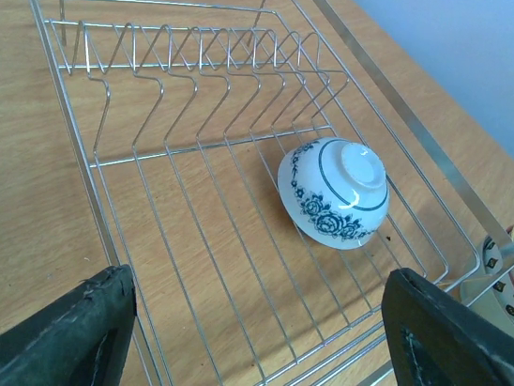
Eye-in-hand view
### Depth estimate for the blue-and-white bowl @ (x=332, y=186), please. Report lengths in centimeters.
Depth: 31.9cm.

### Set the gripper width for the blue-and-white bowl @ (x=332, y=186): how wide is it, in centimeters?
My estimate is 9.9cm.

